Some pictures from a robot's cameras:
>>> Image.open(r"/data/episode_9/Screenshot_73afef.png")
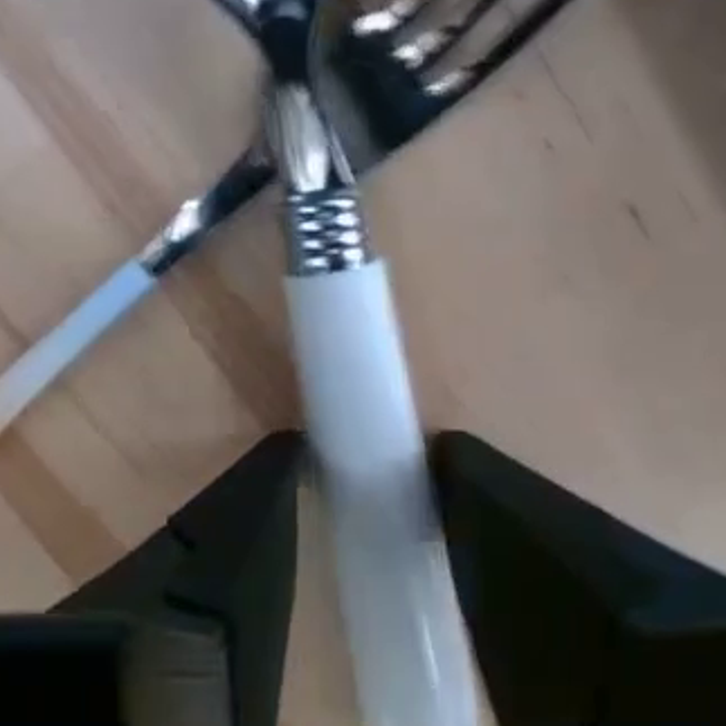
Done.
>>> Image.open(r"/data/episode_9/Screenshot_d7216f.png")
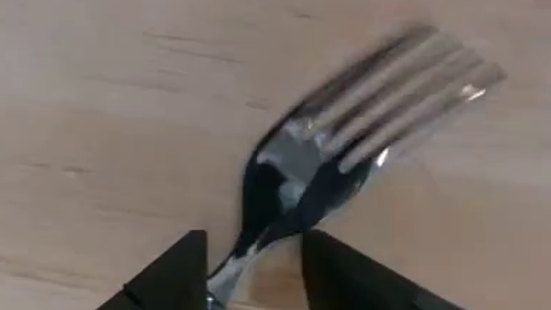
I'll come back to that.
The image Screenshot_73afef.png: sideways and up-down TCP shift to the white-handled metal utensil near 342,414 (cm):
0.6 to the left, 1.1 up
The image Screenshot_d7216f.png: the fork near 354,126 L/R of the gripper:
right
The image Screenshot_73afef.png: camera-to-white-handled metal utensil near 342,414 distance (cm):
10.0
